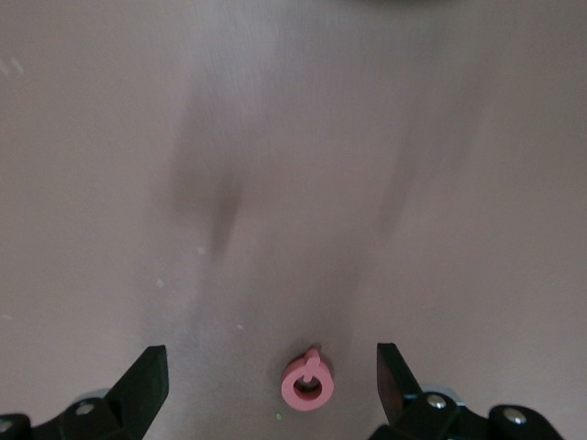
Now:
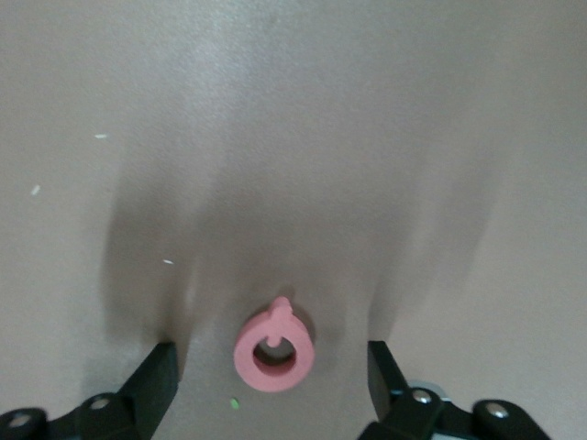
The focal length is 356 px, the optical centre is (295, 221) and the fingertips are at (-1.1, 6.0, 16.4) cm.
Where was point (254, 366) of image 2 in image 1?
[294, 394]
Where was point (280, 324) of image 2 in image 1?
[311, 368]
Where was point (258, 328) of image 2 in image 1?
[297, 370]
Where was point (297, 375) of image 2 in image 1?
[323, 399]
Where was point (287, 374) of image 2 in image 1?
[316, 398]
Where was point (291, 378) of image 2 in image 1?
[319, 401]
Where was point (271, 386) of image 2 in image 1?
[305, 406]
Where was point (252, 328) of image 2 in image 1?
[293, 370]
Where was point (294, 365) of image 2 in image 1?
[321, 393]
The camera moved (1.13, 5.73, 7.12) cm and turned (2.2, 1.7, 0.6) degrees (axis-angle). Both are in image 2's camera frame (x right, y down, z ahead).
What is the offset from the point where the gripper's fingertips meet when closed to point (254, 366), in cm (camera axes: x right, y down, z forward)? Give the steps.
Match in image 1: (294, 394)
Lens distortion: small
Corrected for the turn = (294, 394) rotated by (-2.2, -1.7, -0.6) degrees = (285, 411)
Parallax in y = 411 − 366 = 45 px
Pixels from centre = 411 − 221 = 190 px
Depth = (focal length × move down − pixels from centre × move ahead) / parallax = (356 × 5.73 − 190 × 7.12) / 45 = (2039.88 − 1352.8) / 45 = 687.08 / 45 = 15.3 cm
Right of the camera = (x − centre x) × depth / focal length = (254 − 295) × 15.3 / 356 = -1.8 cm
Down from the camera = (y − centre y) × depth / focal length = (366 − 221) × 15.3 / 356 = 6.2 cm
From the fingertips = (right, down, depth) − fingertips = (-1.8, 6.2, 15.3) − (-1.1, 6.0, 16.4) = (-0.7, 0.2, -1.1) cm
Between the fingers? yes
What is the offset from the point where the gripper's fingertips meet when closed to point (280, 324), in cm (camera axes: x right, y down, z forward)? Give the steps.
Match in image 1: (311, 368)
Lens distortion: small
Corrected for the turn = (311, 368) rotated by (-2.2, -1.7, -0.6) degrees = (302, 384)
Parallax in y = 384 − 324 = 60 px
Pixels from centre = 384 − 221 = 163 px
Depth = (focal length × move down − pixels from centre × move ahead) / parallax = (356 × 5.73 − 163 × 7.12) / 60 = (2039.88 − 1160.56) / 60 = 879.32 / 60 = 14.7 cm
Right of the camera = (x − centre x) × depth / focal length = (280 − 295) × 14.7 / 356 = -0.6 cm
Down from the camera = (y − centre y) × depth / focal length = (324 − 221) × 14.7 / 356 = 4.3 cm
From the fingertips = (right, down, depth) − fingertips = (-0.6, 4.3, 14.7) − (-1.1, 6.0, 16.4) = (0.5, -1.7, -1.7) cm
Between the fingers? no
